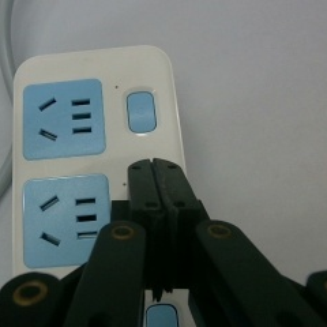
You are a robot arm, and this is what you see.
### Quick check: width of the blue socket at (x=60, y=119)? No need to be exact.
3 centimetres

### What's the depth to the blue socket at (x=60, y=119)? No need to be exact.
12 centimetres

